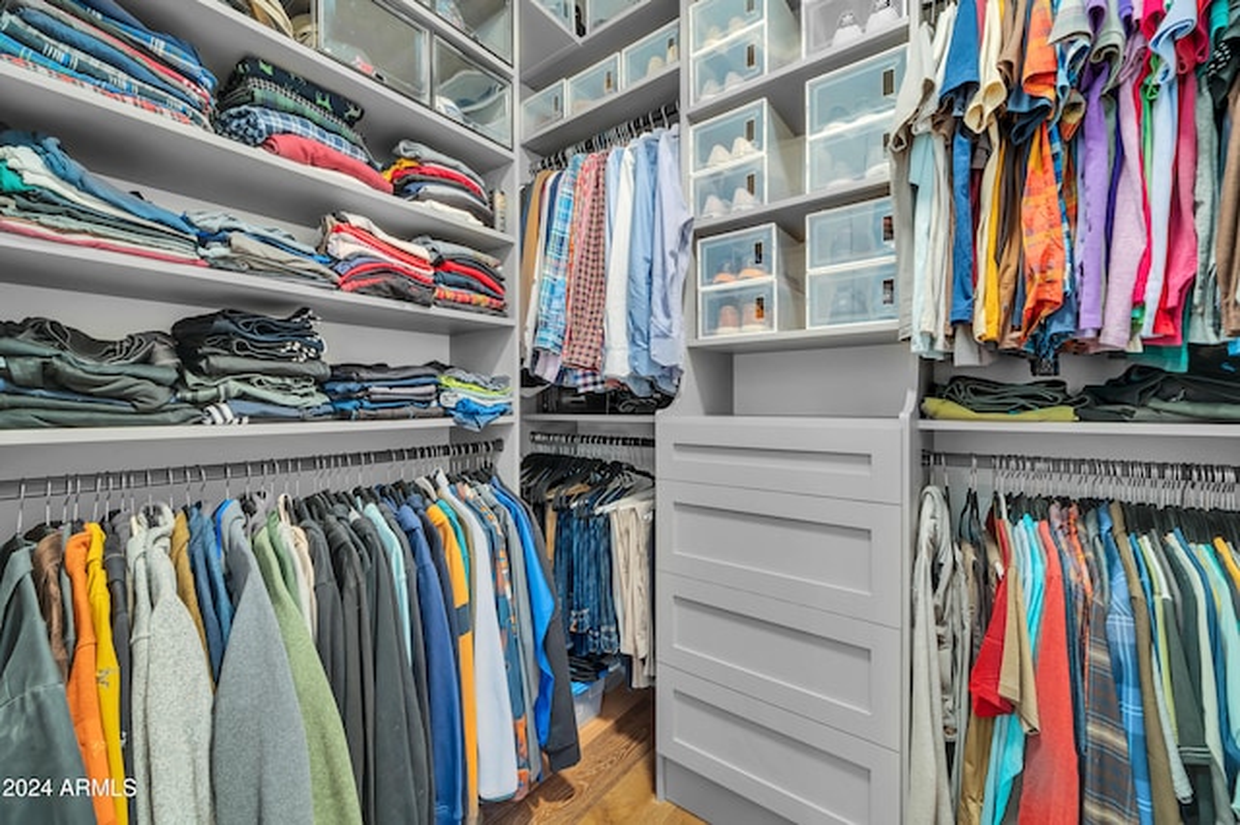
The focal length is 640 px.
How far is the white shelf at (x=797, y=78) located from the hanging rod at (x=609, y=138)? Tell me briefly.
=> Straight line: 0.68 metres.
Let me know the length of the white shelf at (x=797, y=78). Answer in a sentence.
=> It's about 0.60 metres long.
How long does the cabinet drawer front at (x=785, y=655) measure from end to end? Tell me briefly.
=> Looks like 0.62 metres.
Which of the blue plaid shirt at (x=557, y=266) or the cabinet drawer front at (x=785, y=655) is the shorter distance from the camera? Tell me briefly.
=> The cabinet drawer front.
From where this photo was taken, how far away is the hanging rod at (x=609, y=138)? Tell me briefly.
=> Around 2.10 metres.
